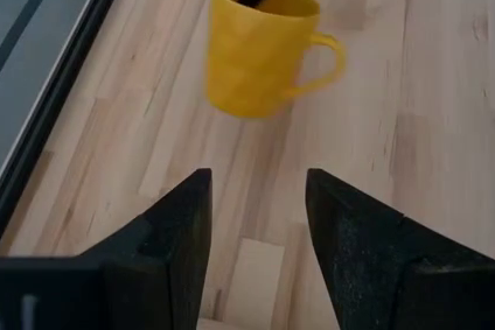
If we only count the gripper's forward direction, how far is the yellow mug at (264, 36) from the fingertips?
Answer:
approximately 175 millimetres
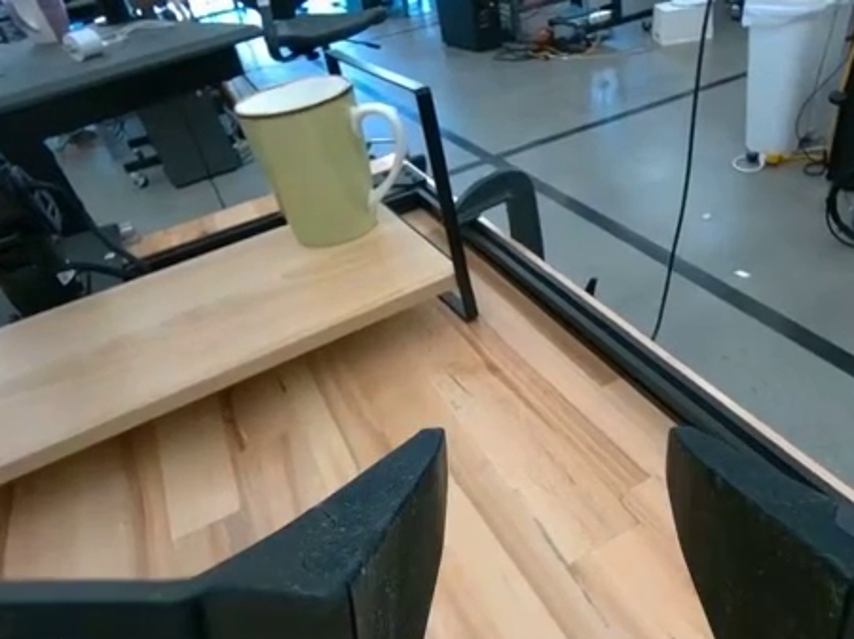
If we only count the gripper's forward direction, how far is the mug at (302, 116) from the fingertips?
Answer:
approximately 386 millimetres
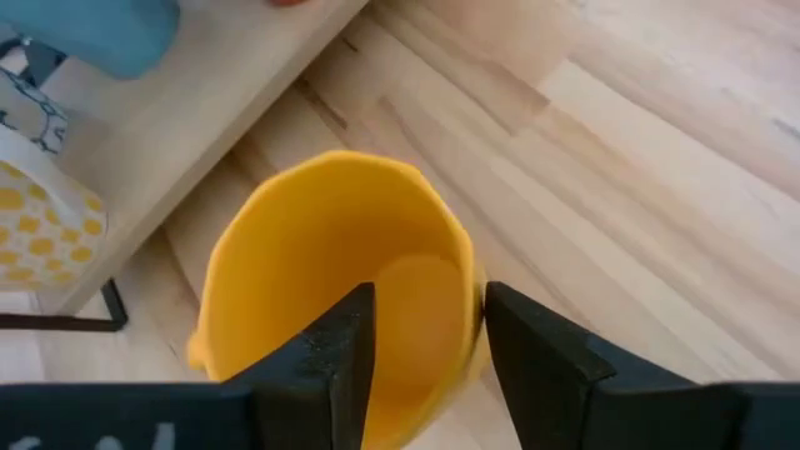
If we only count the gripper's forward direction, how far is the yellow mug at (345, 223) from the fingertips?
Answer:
approximately 55 millimetres
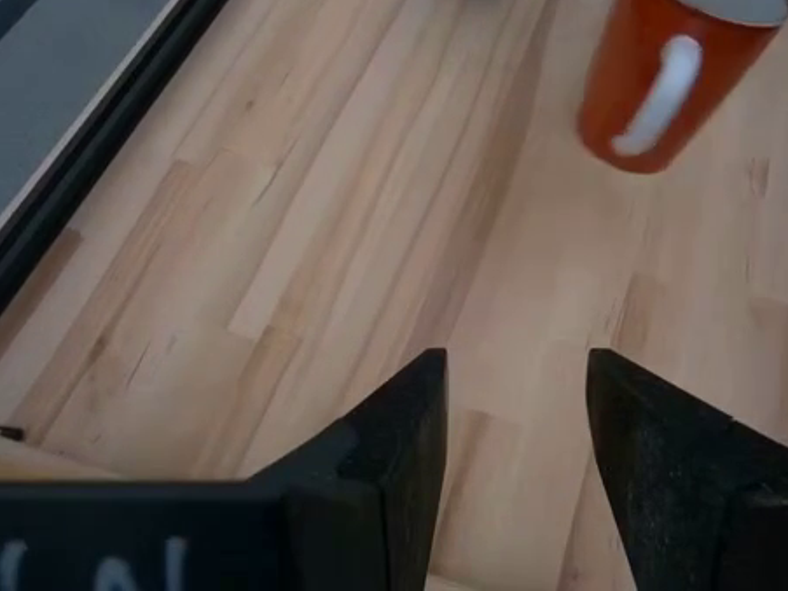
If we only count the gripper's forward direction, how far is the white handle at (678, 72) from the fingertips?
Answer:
approximately 223 millimetres
